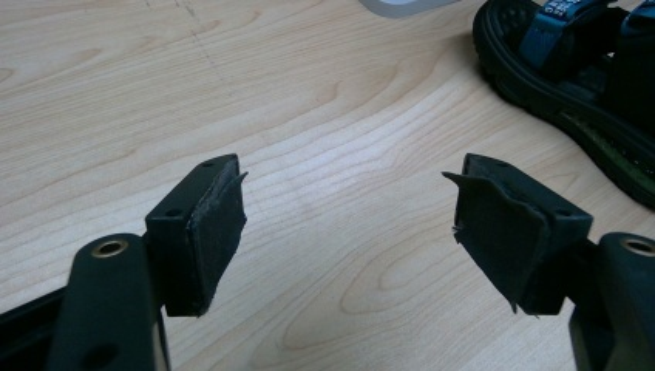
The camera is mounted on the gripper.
The estimated depth of the spot at pixel <532, 146> from the camera is 221 millimeters.
The estimated depth of the spot at pixel <561, 141> from the camera is 226 millimeters.
The estimated depth of the spot at pixel <269, 57> from the camera is 239 millimeters.
The estimated depth of the spot at pixel <623, 122> from the camera is 201 millimeters.
The estimated depth of the spot at pixel <553, 70> from the camera is 214 millimeters.
The estimated depth of the spot at pixel <79, 254> from the camera is 68 millimeters.
In the real scene, the spot at pixel <79, 254> and the spot at pixel <561, 141> are separated by 267 millimeters, point to point.
